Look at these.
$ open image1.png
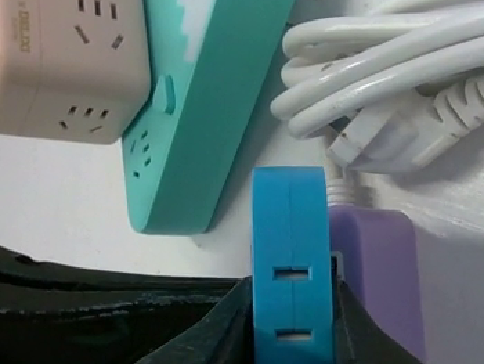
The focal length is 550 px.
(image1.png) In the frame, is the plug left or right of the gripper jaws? left
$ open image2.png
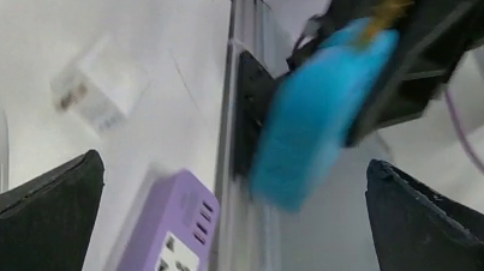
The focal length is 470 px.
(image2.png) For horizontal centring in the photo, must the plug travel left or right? left
